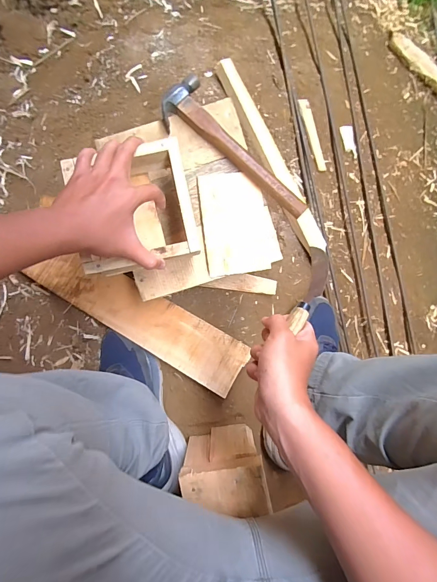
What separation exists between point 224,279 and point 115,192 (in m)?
0.27

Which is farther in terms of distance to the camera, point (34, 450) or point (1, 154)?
point (1, 154)

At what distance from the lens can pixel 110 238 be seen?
362mm

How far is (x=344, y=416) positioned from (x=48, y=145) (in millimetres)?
718

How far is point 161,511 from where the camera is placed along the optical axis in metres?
0.29

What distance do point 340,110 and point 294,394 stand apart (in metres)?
0.66

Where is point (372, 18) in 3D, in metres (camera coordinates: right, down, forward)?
(0.371, -0.658, 0.791)

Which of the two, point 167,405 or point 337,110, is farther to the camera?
point 337,110

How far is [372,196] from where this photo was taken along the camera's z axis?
706 mm

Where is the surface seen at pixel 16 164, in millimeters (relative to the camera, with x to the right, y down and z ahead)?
(-400, -251, 650)

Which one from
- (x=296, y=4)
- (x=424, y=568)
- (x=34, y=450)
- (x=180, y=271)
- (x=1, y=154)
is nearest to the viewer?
(x=34, y=450)

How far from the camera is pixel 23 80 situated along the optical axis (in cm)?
67.6

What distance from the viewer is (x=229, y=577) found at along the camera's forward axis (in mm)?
305

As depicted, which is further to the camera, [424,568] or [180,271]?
[180,271]

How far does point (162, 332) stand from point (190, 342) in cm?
5.5

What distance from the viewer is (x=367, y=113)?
2.379 feet

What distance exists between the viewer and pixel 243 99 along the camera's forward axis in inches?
23.49

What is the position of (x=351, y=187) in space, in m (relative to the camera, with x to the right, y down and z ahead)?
(0.284, -0.222, 0.701)

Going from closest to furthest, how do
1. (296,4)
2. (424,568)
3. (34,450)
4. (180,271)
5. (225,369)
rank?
(34,450), (424,568), (180,271), (225,369), (296,4)

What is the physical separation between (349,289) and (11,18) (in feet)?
2.92

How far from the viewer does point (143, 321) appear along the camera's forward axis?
1.954ft

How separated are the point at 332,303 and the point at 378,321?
11.6 cm

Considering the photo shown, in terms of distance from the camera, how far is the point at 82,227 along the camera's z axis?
13.12 inches
